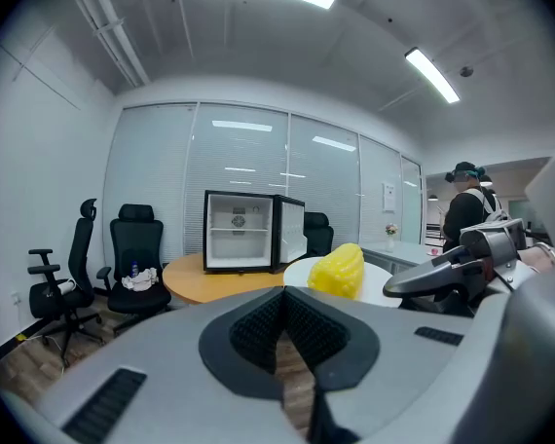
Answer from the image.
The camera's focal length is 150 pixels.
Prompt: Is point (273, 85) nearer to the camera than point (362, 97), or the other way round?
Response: Point (273, 85), I think.

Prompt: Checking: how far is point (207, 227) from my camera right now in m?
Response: 0.75 meters or so.

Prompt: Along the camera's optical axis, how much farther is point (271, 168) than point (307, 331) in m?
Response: It's 1.41 meters farther away.

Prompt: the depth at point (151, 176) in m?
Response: It's about 1.19 meters away.

